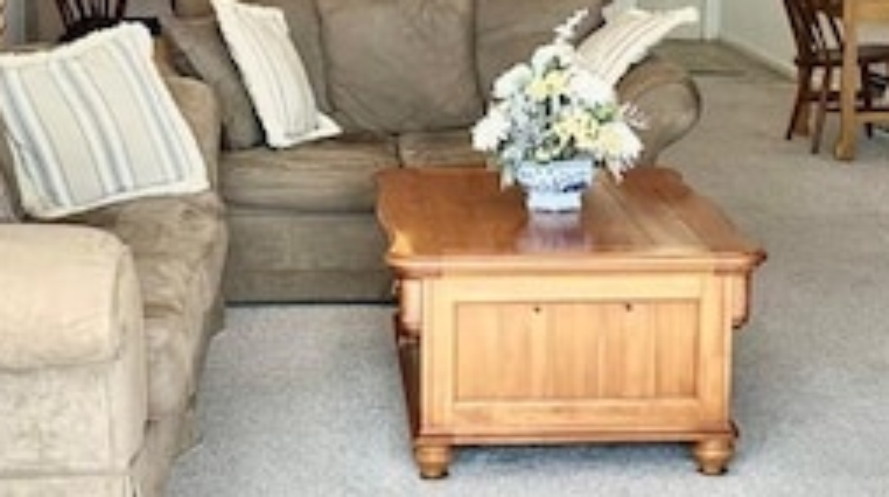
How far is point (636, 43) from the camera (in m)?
5.303
